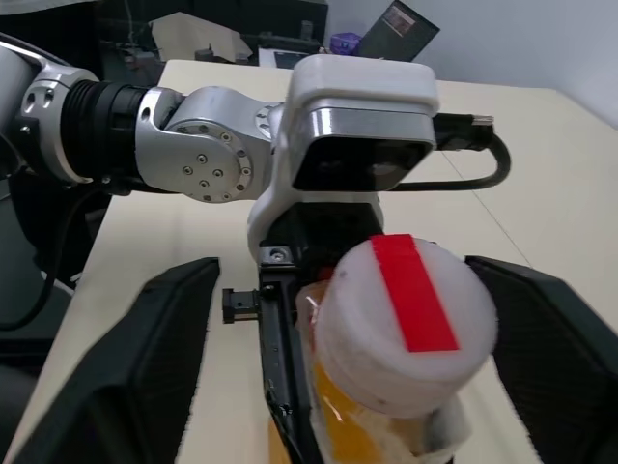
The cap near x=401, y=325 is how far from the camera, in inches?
That's 2.9 inches.
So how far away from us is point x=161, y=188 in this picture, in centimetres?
The depth is 21.9 centimetres.
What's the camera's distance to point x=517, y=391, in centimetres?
The camera is 7.6 centimetres from point x=517, y=391.
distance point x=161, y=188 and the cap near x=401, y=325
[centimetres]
Roughly 18.1 centimetres in a straight line.
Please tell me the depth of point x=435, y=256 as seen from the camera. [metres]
About 0.085 metres.
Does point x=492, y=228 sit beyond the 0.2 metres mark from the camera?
Yes
